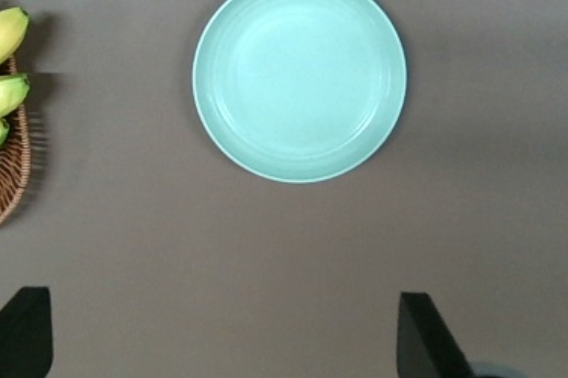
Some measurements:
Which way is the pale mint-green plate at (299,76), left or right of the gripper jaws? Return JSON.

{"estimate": "right"}

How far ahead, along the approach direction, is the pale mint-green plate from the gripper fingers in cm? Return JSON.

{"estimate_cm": 41.1}

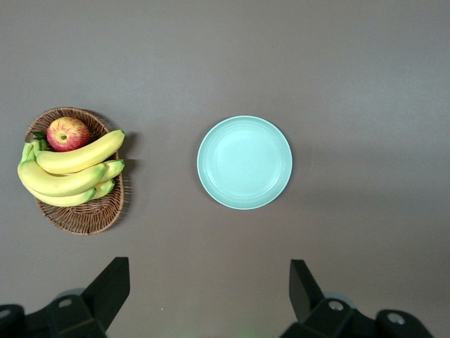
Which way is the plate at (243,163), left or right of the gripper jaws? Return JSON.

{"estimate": "right"}

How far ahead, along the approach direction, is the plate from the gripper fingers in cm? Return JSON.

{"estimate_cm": 43.3}

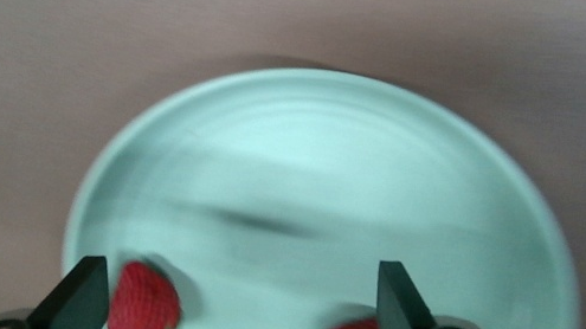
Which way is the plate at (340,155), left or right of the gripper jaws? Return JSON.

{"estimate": "right"}

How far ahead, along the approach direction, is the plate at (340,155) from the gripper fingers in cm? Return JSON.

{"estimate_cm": 2.5}

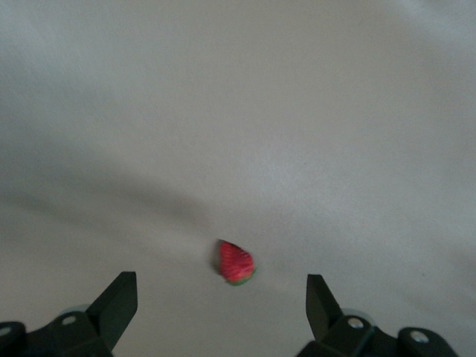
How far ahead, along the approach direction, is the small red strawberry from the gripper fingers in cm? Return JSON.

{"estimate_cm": 9.7}

